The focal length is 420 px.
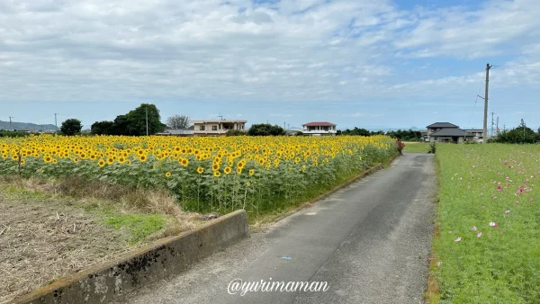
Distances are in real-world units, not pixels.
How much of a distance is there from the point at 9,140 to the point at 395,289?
19.0 metres

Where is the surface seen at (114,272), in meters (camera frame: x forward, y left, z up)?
(4.16, 1.52, -1.19)

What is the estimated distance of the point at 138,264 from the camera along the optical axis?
443 cm

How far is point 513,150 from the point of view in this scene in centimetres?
2477

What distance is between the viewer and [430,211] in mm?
8719

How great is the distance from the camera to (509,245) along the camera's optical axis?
4.66m

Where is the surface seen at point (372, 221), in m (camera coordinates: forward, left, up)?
(7.71, -1.85, -1.27)

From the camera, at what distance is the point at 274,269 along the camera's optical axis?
5.13 meters

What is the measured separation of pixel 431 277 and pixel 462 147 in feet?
110

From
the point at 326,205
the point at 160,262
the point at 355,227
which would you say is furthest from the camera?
the point at 326,205

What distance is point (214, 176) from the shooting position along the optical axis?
7.57 meters

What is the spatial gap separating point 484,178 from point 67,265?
30.1 ft

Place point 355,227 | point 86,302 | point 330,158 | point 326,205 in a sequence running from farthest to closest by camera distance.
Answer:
point 330,158
point 326,205
point 355,227
point 86,302

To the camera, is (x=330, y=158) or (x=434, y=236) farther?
(x=330, y=158)

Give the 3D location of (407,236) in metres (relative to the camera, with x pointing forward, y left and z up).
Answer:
(6.71, -2.17, -1.33)

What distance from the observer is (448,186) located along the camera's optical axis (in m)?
9.73

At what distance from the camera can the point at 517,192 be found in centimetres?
695

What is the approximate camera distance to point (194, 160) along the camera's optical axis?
8266 millimetres

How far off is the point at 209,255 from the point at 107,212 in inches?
68.3

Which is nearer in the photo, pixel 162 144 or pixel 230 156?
pixel 230 156

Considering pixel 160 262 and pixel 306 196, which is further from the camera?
pixel 306 196

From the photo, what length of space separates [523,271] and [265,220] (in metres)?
4.26

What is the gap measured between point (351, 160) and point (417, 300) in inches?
435
